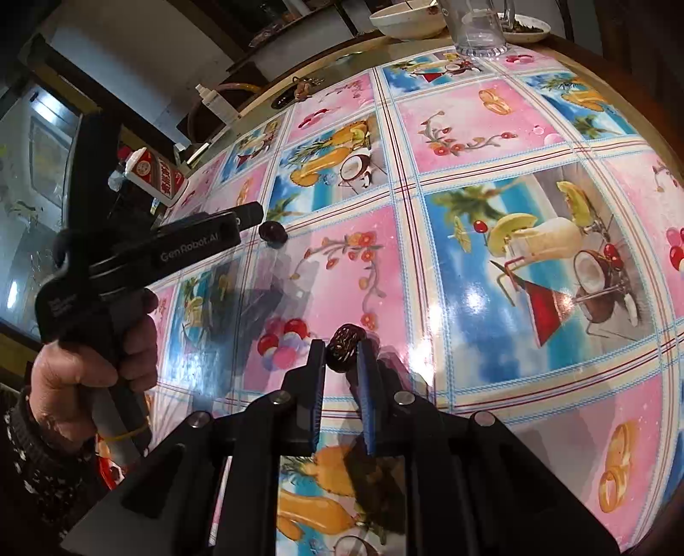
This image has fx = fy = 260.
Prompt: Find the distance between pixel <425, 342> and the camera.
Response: Around 12.9 cm.

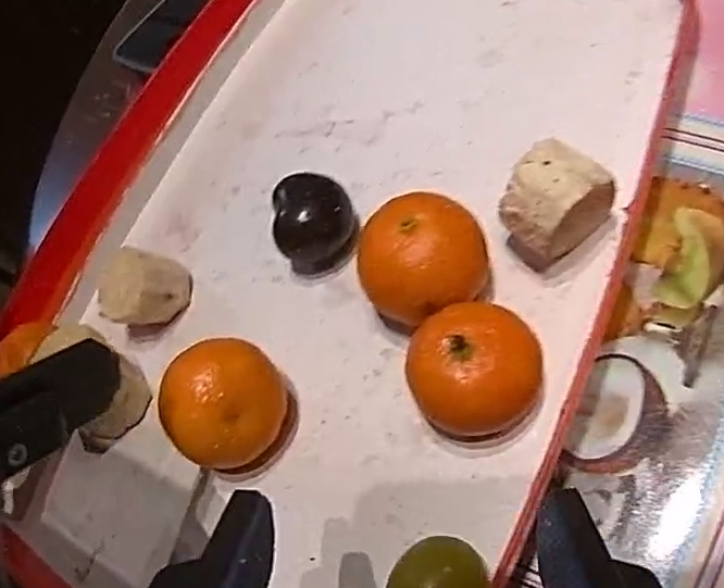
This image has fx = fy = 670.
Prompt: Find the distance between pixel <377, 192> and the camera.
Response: Around 22.5 cm.

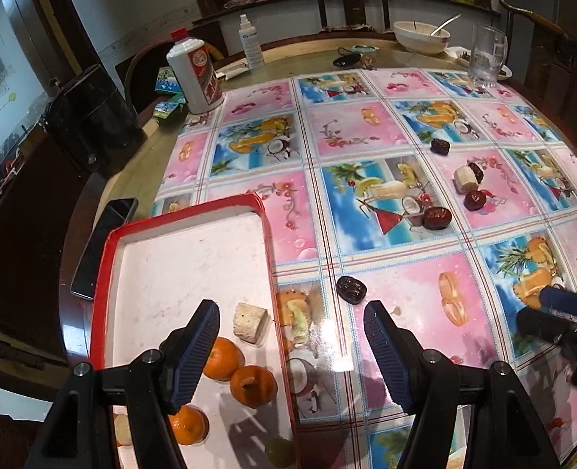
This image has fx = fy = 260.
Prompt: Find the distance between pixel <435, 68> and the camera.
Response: Around 45.7 cm.

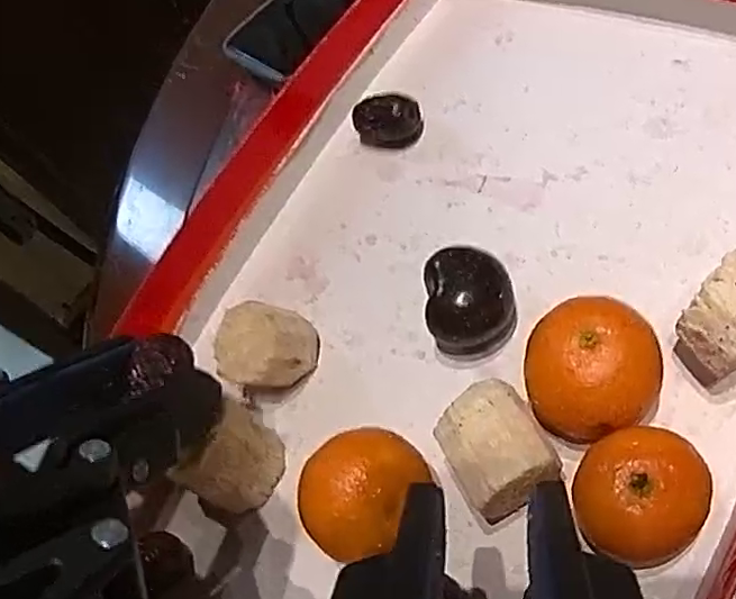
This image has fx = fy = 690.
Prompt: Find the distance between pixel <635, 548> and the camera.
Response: Around 14.4 cm.

